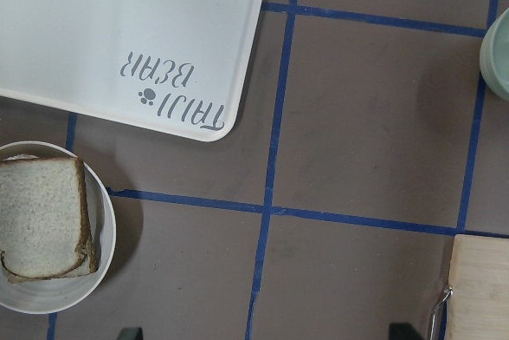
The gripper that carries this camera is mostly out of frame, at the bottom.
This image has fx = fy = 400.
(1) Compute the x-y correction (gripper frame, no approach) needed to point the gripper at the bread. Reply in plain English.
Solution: 23.6 centimeters left and 1.1 centimeters up in the gripper frame.
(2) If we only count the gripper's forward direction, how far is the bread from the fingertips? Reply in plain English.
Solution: 29.6 centimeters forward.
